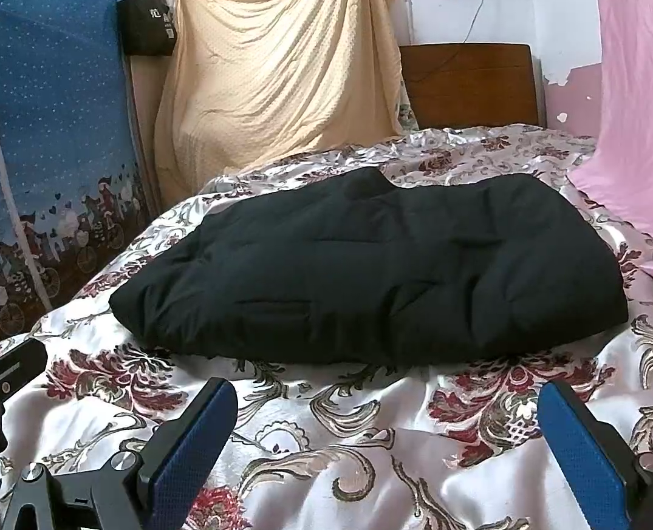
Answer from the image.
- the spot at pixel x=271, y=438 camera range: 26.3cm.
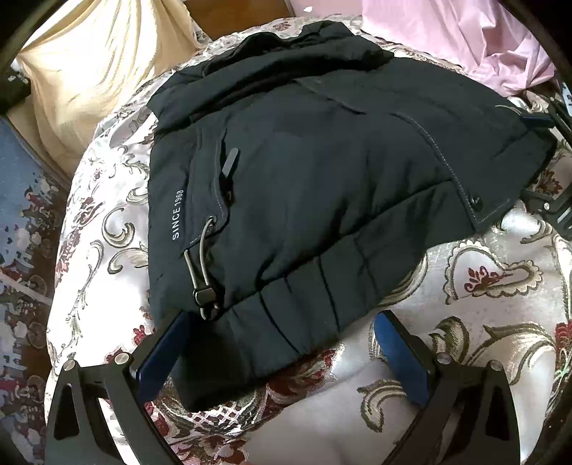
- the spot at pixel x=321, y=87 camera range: 22.1cm.
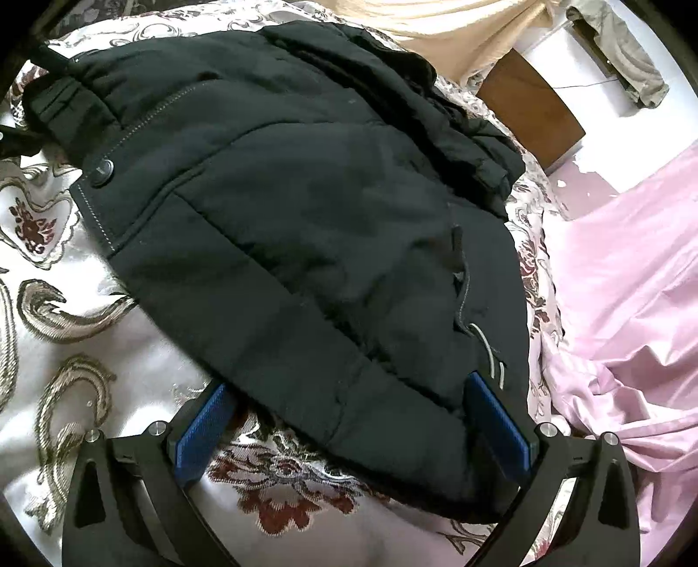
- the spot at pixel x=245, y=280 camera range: 10.4cm.
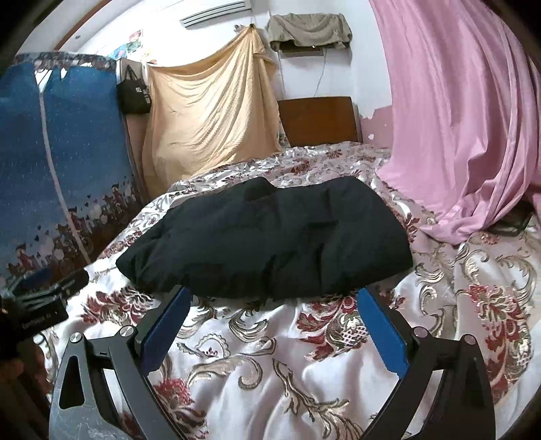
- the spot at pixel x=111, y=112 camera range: 95.9cm.
